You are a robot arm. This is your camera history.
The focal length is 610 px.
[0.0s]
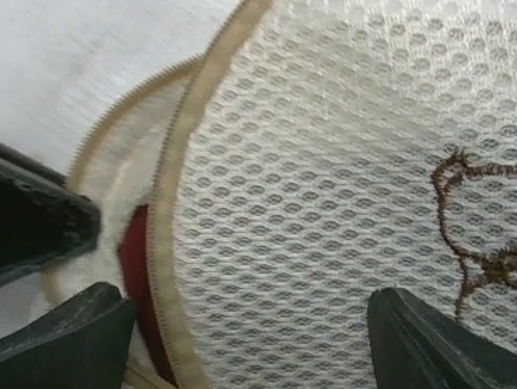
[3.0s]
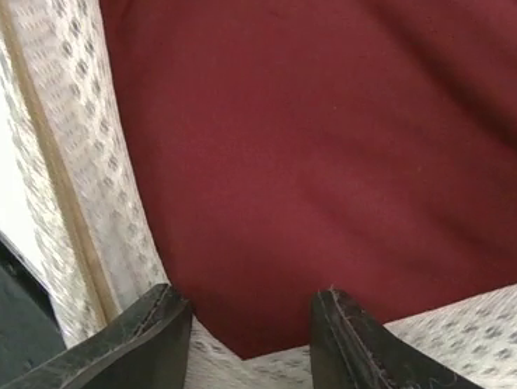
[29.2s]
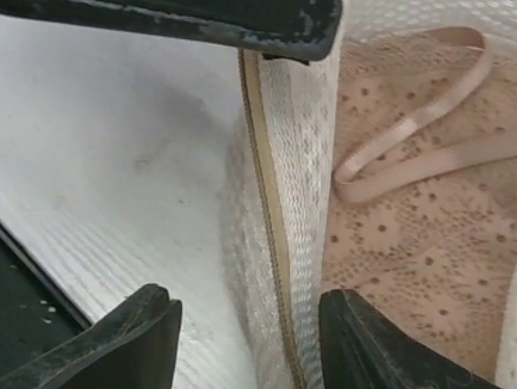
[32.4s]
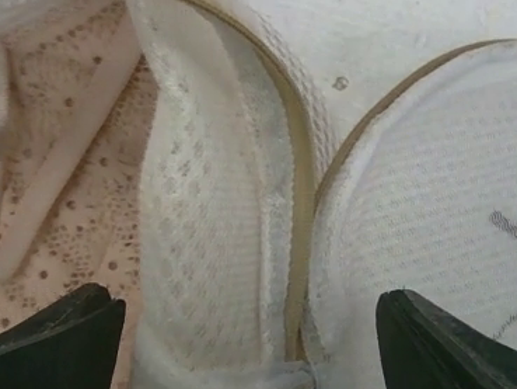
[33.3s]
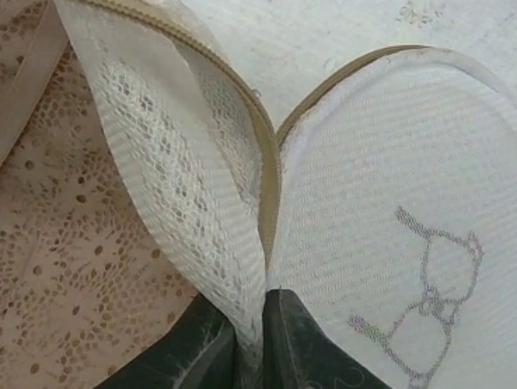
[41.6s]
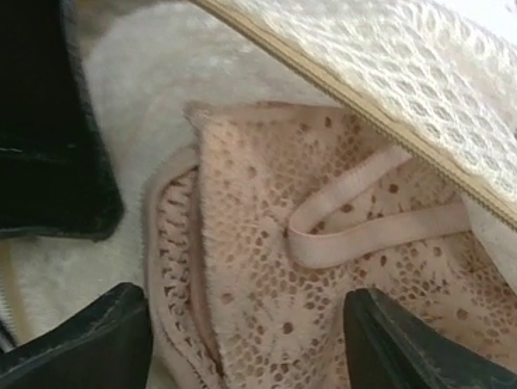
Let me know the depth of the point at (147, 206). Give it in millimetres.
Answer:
Around 180 millimetres.
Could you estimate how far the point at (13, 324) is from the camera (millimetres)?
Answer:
Around 182 millimetres.
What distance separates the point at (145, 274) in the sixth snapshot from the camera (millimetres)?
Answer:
Around 182 millimetres.
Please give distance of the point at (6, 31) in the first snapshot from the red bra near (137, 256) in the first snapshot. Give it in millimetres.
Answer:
Around 141 millimetres.
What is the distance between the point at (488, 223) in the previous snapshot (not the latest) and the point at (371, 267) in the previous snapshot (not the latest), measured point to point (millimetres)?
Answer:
Around 55 millimetres.
